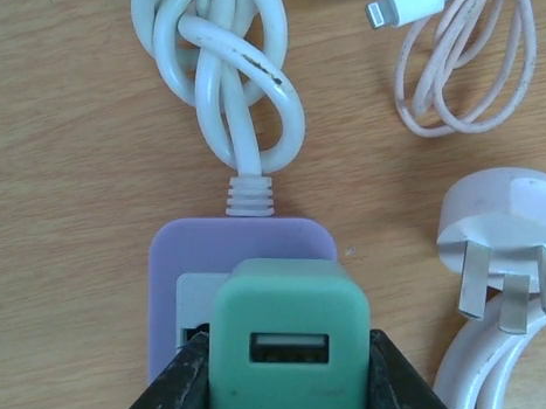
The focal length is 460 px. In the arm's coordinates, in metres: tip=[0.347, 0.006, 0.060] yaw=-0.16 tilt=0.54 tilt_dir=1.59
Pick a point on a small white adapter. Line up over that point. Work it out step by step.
Small white adapter: pixel (515, 237)
Where the gripper would land: (289, 358)
Offset right in the image ≈ 0.054 m
Offset up in the image ≈ 0.026 m
Image right, in the arm's axes = (cos(yaw), sin(yaw)) = (cos(-0.16), sin(-0.16)) = (0.987, -0.159)
Image up, in the arm's axes = (-sin(yaw), cos(yaw)) = (0.159, 0.987)
Move = offset right × image right + offset up × image up = 0.054 × (0.987, -0.159) + 0.026 × (0.159, 0.987) = (0.057, 0.017) m
Goal = tip + move = (0.347, 0.006) + (0.057, 0.017) = (0.404, 0.023) m
Distance to move = √(0.057² + 0.017²) = 0.059 m
Already lined up (within 0.02 m)? 0.059 ≥ 0.02, so no
